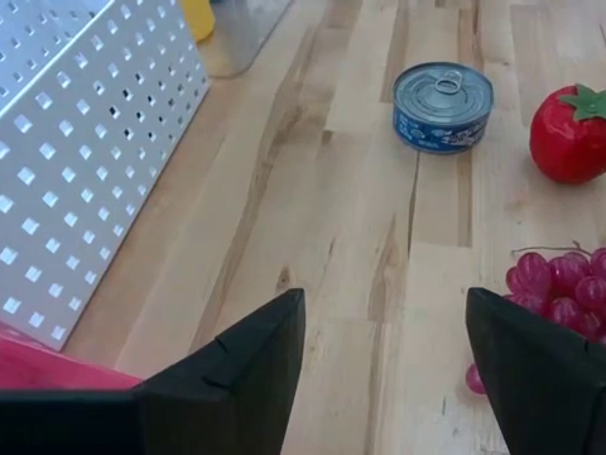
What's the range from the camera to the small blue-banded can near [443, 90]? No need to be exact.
Roughly 341 millimeters
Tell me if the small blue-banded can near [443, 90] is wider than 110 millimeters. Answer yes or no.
No
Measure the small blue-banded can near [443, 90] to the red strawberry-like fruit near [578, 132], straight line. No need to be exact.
Roughly 112 millimeters
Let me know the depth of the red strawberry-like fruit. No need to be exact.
Roughly 278 millimeters
